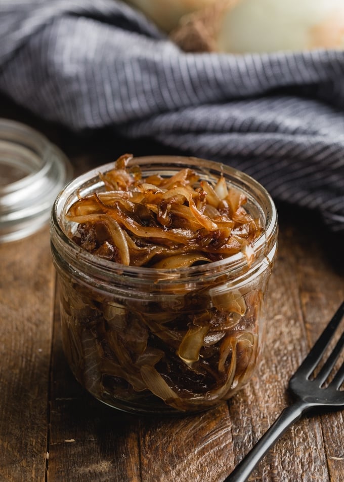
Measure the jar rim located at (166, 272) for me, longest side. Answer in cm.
9
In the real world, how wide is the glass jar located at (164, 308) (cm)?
10
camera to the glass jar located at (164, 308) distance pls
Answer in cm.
38
